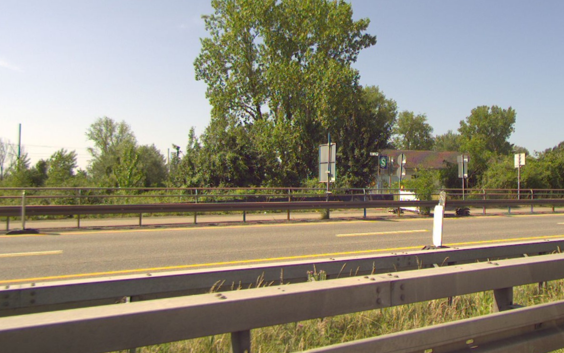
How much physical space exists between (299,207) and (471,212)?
8.58m

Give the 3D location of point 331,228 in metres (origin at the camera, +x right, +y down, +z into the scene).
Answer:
(1.74, 1.71, 15.99)

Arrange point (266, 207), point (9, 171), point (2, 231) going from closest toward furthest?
1. point (2, 231)
2. point (266, 207)
3. point (9, 171)

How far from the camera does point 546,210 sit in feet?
82.9

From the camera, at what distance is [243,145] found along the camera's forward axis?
89.4 feet

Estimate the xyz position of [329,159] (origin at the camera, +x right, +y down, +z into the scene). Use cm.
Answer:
(208, -73, 2040)

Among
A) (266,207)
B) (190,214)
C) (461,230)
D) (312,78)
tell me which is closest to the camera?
(461,230)

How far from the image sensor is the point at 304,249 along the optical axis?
1164 centimetres

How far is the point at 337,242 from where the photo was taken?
12.8 meters

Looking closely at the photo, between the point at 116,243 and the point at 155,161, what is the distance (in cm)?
5740

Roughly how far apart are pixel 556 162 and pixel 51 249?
116ft

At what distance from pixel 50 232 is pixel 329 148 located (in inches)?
444

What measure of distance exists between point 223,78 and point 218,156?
17.3 meters

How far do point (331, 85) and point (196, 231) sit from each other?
16.9 metres

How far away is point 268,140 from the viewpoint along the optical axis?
29.6 m

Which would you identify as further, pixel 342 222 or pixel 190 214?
pixel 190 214

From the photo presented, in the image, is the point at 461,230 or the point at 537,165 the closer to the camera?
the point at 461,230

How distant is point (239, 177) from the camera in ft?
88.5

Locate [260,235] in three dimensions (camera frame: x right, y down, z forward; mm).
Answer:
(-625, 1688, 13945)

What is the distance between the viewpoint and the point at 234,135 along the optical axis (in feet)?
90.4

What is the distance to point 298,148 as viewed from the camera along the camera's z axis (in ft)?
105

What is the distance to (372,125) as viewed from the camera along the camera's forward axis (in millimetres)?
28566

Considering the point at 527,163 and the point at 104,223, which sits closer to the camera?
the point at 104,223
